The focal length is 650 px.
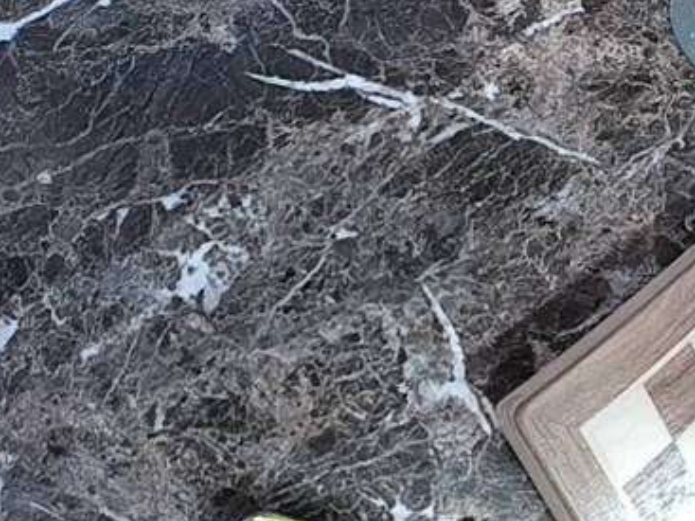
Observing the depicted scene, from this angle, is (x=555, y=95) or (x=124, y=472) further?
(x=555, y=95)

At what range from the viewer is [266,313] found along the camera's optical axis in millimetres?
268

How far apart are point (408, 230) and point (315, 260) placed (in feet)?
0.139

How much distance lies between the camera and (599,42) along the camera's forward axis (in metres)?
0.311

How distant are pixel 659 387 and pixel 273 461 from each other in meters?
0.162

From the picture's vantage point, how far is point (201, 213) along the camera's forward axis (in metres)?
0.273

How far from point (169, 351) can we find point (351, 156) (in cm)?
11.5

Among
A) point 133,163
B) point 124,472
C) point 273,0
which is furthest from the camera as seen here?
point 273,0

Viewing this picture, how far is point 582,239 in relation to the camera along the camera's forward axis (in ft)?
0.946

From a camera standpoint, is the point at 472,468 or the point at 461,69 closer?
the point at 472,468

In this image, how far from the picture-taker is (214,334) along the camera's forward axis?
26.4 cm

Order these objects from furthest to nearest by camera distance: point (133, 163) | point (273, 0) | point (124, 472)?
point (273, 0) → point (133, 163) → point (124, 472)

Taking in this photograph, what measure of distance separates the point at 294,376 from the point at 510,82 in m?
0.171

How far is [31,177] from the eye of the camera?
267mm

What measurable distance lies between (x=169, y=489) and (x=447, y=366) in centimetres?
12.7

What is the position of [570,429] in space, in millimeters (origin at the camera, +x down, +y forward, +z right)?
(67, 239, 87)

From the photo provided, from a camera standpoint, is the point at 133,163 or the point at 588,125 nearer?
the point at 133,163

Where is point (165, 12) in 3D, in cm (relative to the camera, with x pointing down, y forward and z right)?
(-11.9, 28.9, -8.8)

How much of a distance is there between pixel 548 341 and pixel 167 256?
16.9cm

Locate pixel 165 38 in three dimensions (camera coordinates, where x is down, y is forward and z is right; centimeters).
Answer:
(-10.4, 28.6, -8.6)

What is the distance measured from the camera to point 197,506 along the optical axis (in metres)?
0.250

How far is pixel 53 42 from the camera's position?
0.280 metres

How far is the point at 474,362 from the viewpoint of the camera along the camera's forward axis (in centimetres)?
27.3
